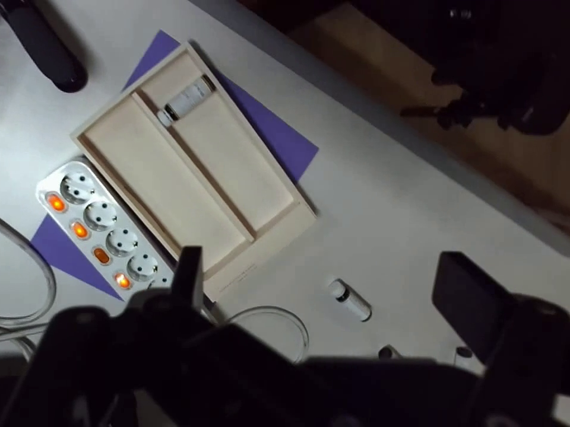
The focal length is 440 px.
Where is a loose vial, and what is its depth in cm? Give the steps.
Pixel: (350, 301)
Opposite edges: (331, 281), (370, 318)
Apparent size = sqrt((370 - 331)^2 + (318 - 281)^2) = 54 px
True size: about 8.8 cm
Depth = focal length * true size / apparent size = 440 * 8.8 / 54 = 71.7 cm
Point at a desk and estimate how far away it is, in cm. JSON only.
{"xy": [363, 214], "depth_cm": 65.4}
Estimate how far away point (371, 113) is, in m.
0.62
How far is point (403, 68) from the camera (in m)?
1.36
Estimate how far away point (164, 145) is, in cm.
56.4
